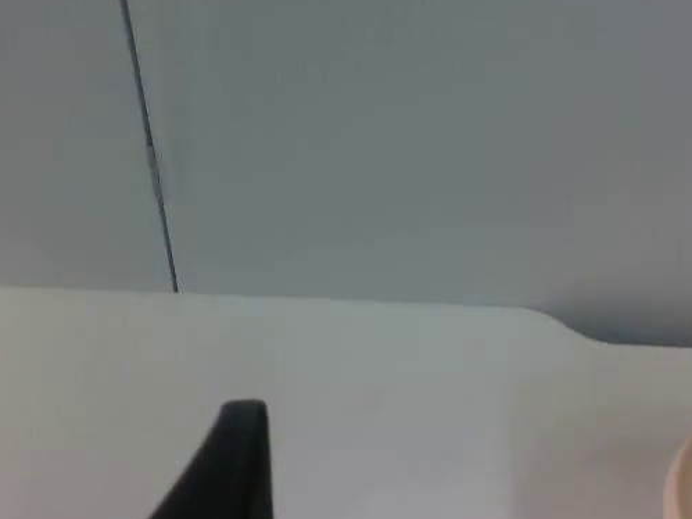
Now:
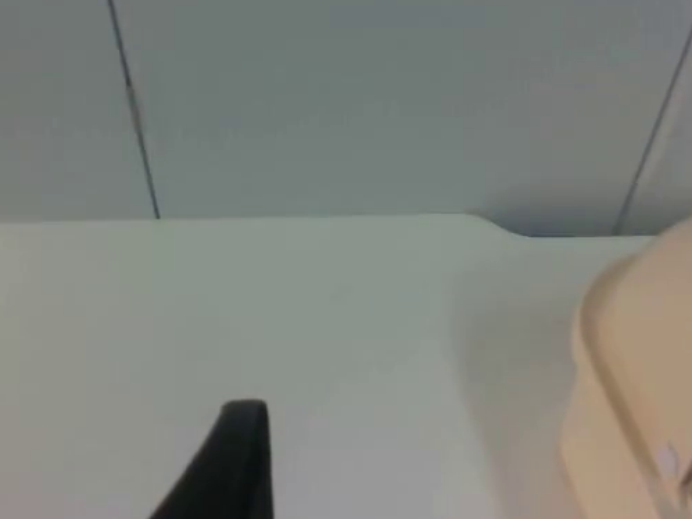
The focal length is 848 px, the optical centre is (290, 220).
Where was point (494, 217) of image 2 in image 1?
[561, 314]
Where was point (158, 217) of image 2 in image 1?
[176, 290]
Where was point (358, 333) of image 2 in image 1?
[397, 449]
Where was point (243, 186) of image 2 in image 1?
[275, 263]
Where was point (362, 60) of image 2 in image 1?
[419, 134]
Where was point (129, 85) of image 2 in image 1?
[151, 148]
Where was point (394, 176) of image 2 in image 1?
[448, 263]
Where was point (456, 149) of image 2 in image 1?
[523, 238]
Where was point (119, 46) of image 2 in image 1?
[141, 105]
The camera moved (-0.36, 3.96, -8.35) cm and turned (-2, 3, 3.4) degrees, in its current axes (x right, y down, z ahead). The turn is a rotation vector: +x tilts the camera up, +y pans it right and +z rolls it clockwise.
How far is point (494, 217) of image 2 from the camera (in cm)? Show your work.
In image 1: (561, 314)
Lens distortion: small
Corrected for the turn = (561, 314) rotated by (2, -3, -3.4) degrees = (516, 268)
Parallax in y = 268 − 217 = 51 px
Pixels from centre = 268 − 220 = 48 px
Depth = (focal length × move down − pixels from centre × move ahead) ÷ parallax = (848 × 3.96 − 48 × (-8.35)) ÷ 51 = (3358.08 − (-400.8)) ÷ 51 = 3758.88 ÷ 51 = 73.7 cm
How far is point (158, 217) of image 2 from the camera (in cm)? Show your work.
In image 1: (176, 290)
Lens distortion: small
Corrected for the turn = (176, 290) rotated by (2, -3, -3.4) degrees = (134, 269)
Parallax in y = 269 − 217 = 52 px
Pixels from centre = 269 − 220 = 49 px
Depth = (focal length × move down − pixels from centre × move ahead) ÷ parallax = (848 × 3.96 − 49 × (-8.35)) ÷ 52 = (3358.08 − (-409.15)) ÷ 52 = 3767.23 ÷ 52 = 72.4 cm
